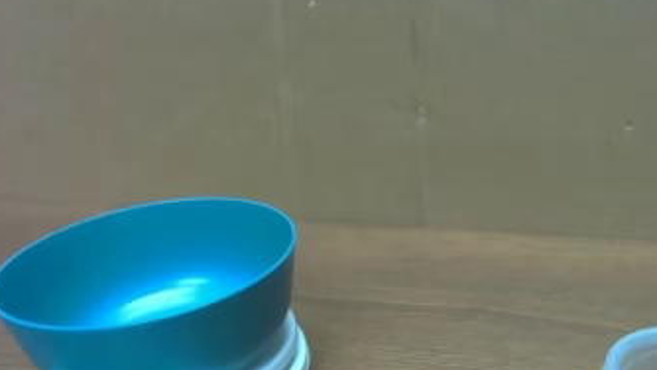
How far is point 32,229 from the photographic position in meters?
0.74

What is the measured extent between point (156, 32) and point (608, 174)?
0.47m

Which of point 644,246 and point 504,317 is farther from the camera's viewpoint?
point 644,246

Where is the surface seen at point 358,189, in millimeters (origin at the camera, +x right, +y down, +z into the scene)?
(33, 5, 662)

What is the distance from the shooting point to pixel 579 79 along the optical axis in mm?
538

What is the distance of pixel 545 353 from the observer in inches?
16.46

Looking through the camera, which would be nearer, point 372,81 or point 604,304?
point 604,304

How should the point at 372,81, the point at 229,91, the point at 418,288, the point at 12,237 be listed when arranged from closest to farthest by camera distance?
1. the point at 418,288
2. the point at 372,81
3. the point at 229,91
4. the point at 12,237

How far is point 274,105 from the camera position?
2.187 ft

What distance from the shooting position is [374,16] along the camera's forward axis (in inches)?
23.44

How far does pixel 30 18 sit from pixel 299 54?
1.003 feet

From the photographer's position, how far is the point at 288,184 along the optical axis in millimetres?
693

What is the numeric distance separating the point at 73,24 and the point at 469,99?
16.54 inches

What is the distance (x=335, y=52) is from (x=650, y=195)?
1.054 feet

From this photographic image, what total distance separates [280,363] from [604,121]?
0.35 meters

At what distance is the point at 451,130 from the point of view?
601 mm

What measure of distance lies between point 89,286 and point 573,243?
405mm

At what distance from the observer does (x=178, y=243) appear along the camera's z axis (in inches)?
18.42

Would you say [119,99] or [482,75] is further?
[119,99]

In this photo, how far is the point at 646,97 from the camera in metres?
0.52

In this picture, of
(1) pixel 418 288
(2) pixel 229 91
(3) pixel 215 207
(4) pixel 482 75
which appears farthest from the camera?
(2) pixel 229 91

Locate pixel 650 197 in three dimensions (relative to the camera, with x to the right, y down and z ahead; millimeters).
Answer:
(292, 10, 544)

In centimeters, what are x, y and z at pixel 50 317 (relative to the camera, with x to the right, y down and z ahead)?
(-16.4, 8.1, 41.1)
